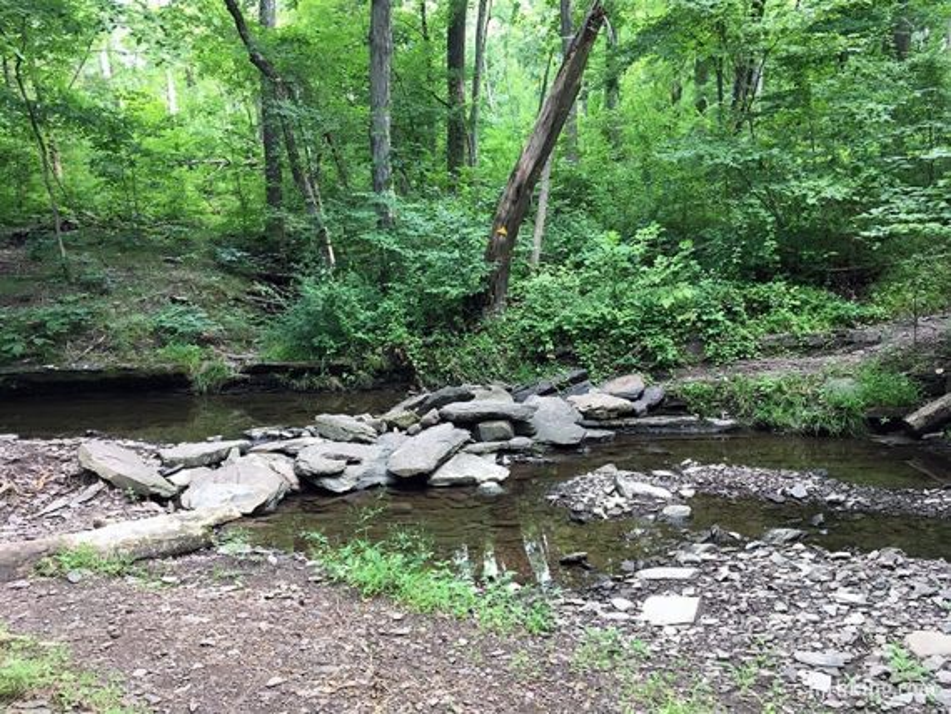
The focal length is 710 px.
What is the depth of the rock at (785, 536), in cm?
613.3
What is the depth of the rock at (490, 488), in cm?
778.1
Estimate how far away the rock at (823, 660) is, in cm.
402.7
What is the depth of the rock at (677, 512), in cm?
681.2
